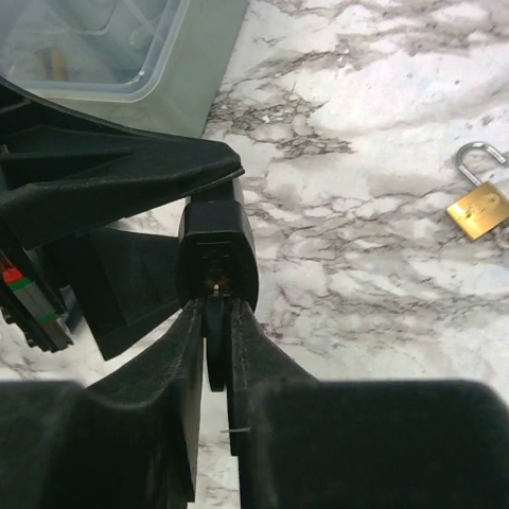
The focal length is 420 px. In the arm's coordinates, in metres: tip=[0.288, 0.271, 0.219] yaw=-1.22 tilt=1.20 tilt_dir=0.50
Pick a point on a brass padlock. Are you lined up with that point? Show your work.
Brass padlock: at (483, 211)
Spot straight below the gripper: (221, 311)
Error right in the picture ≈ 0.127 m
Error up in the picture ≈ 0.094 m
Picture right, in the arm's axes = (cos(yaw), sin(yaw)) = (cos(-1.22), sin(-1.22)) = (0.344, -0.939)
Picture up, in the arm's axes = (-sin(yaw), cos(yaw)) = (0.939, 0.344)
Move = error right × picture right + error up × picture up = 0.127 × (0.344, -0.939) + 0.094 × (0.939, 0.344) = (0.132, -0.087) m
Goal = tip + move = (0.288, 0.271) + (0.132, -0.087) = (0.420, 0.184) m
Distance to move = √(0.132² + (-0.087)²) = 0.158 m
Lined up (within 0.02 m)? 0.158 ≥ 0.02, so no
